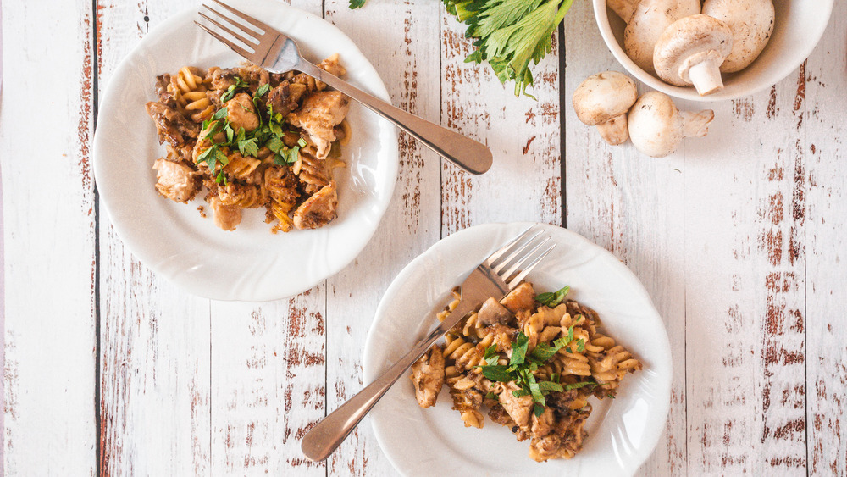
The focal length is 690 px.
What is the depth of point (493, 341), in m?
0.423
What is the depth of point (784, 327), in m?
0.461
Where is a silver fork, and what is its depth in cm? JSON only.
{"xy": [473, 296], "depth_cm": 43.3}
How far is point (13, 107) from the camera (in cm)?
46.7
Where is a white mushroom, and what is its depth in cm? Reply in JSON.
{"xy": [664, 124], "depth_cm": 41.6}
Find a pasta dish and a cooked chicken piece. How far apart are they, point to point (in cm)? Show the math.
Pasta dish: at (526, 368), depth ≈ 41.5 cm
Cooked chicken piece: at (321, 119), depth ≈ 42.2 cm
Difference in the image plane ≈ 19.5 cm
Depth difference = 42.2 - 41.5 = 0.7 cm
Distance = √(difference in the image plane² + depth difference²) = √(19.5² + 0.7²) = 19.5 cm
